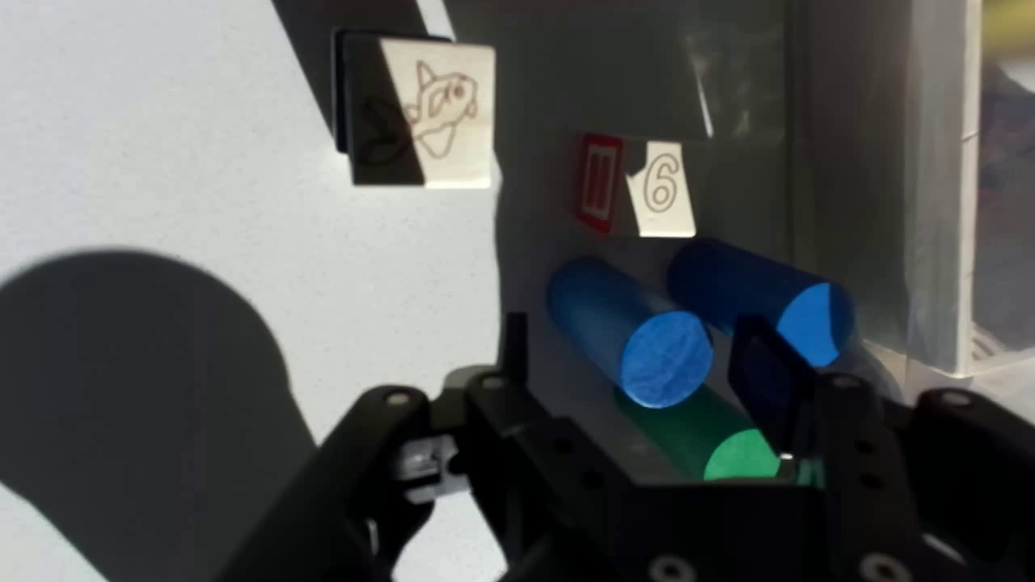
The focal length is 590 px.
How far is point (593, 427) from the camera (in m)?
0.24
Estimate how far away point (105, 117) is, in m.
0.16
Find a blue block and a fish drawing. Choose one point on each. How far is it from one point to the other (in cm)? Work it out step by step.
Blue block: at (644, 340), depth ≈ 15.9 cm
Fish drawing: at (425, 122), depth ≈ 12.4 cm
Gap in the image plane ≈ 7.2 cm
Depth gap = 15.9 - 12.4 = 3.5 cm
Distance = sqrt(gap in the image plane^2 + depth gap^2) = sqrt(7.2^2 + 3.5^2) = 8.0 cm
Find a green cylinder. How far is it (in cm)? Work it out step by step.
Location: (702, 431)
Edge pixels: (669, 457), (726, 402)
Size in the image = sqrt((726 - 669)^2 + (457 - 402)^2) = 79 px
Real size ≈ 2.6 cm
Distance from the camera = focal length * real size / size in the image = 590 * 2.6 / 79 = 19.4 cm
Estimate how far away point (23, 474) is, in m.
0.18
